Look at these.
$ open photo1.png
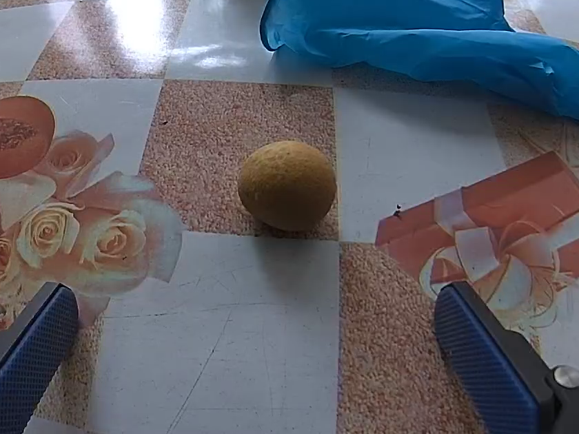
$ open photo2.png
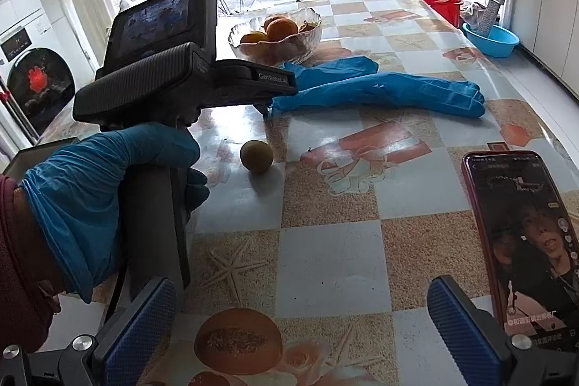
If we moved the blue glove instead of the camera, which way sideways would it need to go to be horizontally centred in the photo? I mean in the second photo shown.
right

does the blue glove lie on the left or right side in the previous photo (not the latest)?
right

